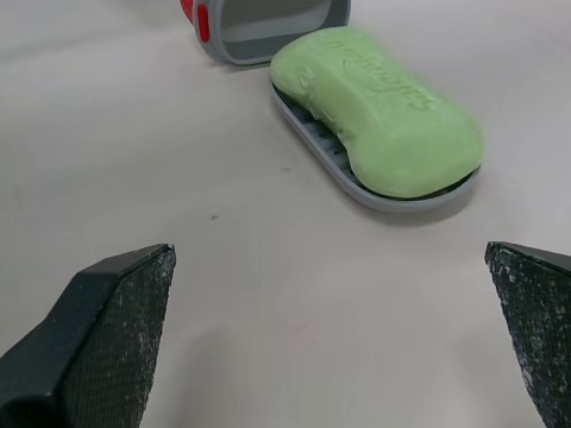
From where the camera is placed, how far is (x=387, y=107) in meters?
0.158

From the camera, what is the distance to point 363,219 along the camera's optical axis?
15.7 cm

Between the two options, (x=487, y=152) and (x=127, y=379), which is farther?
(x=487, y=152)

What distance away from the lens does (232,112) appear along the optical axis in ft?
0.647

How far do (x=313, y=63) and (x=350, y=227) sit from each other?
69 millimetres

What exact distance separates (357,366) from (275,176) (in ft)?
0.255

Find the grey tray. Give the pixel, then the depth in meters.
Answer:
(324, 137), 0.176 meters

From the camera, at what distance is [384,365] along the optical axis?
0.118 metres

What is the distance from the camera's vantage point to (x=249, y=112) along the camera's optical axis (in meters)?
0.198

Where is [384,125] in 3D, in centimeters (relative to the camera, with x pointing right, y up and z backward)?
(3.2, 2.9, -15.2)

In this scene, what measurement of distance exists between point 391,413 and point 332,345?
0.022 meters

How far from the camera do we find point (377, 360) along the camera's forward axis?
0.119 metres

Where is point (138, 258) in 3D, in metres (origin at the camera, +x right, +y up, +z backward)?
(-0.028, -0.009, -0.089)

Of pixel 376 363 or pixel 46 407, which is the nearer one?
pixel 46 407

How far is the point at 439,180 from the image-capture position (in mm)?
149

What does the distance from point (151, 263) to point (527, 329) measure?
0.073 m

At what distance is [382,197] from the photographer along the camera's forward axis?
15.5 centimetres

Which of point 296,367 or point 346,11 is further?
point 346,11
